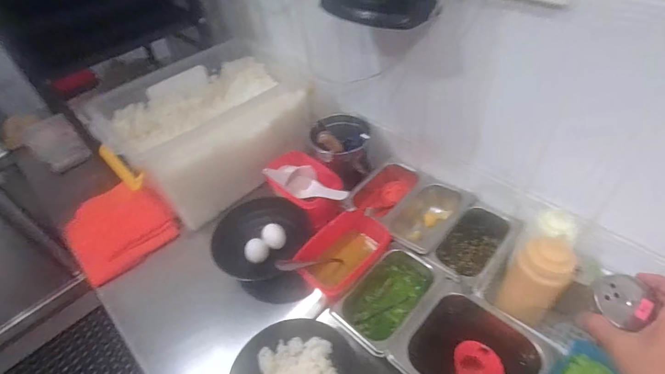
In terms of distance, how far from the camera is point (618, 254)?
0.537 meters

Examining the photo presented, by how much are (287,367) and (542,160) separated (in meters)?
0.488

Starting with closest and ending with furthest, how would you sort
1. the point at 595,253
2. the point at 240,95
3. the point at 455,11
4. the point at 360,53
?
the point at 455,11 → the point at 595,253 → the point at 360,53 → the point at 240,95

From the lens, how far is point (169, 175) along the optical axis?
66.1cm

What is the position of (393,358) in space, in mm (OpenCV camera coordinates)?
(85, 240, 500)

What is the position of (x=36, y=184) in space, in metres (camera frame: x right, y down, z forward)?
(-0.808, -0.006, 0.976)

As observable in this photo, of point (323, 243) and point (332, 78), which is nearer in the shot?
point (323, 243)

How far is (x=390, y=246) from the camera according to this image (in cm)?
61.8

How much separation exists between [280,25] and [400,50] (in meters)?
0.305

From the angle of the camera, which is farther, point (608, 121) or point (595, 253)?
point (595, 253)

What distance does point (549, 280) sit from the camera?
0.469 metres

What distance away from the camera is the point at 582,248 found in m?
0.570

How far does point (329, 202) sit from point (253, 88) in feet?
1.199

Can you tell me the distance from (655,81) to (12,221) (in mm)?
1952

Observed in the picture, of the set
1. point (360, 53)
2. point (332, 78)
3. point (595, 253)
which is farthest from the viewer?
point (332, 78)

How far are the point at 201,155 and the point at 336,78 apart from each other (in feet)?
1.054

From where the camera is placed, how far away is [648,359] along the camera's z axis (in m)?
0.333

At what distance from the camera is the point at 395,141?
2.437 ft

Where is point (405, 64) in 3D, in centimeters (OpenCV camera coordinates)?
(13.0, -21.9, 64.0)

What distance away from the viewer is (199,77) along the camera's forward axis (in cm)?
87.8

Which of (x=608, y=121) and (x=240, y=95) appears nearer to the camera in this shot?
(x=608, y=121)

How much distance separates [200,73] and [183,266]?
1.537ft

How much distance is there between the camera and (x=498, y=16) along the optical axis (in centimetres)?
47.5
